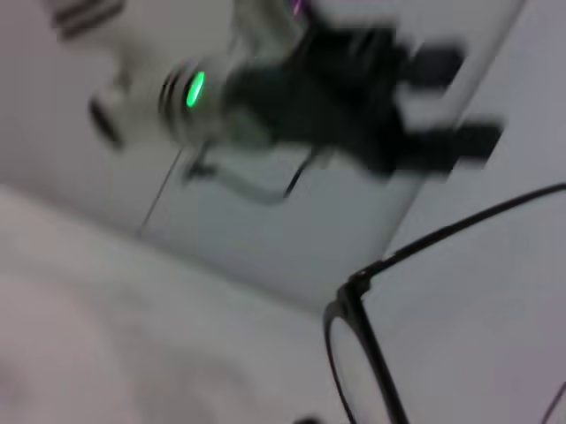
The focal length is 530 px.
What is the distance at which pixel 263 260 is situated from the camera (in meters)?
0.87

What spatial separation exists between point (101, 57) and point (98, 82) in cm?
3.2

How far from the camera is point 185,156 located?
0.78 meters

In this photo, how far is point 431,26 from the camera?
0.82 m

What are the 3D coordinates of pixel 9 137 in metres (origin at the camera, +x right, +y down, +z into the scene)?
(-0.370, -0.101, 0.715)

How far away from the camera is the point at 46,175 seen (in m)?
0.74

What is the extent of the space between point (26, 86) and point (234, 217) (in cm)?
33.5

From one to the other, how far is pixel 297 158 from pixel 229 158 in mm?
106

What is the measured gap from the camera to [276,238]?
2.835ft

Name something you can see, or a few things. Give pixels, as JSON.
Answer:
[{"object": "temple", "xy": [355, 299]}]

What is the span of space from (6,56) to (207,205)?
0.33 meters

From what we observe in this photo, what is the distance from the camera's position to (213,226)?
2.716 ft

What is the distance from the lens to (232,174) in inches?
31.92

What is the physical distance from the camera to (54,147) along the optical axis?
0.73 metres

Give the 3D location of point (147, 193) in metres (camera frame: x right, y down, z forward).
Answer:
(-0.207, -0.028, 0.784)
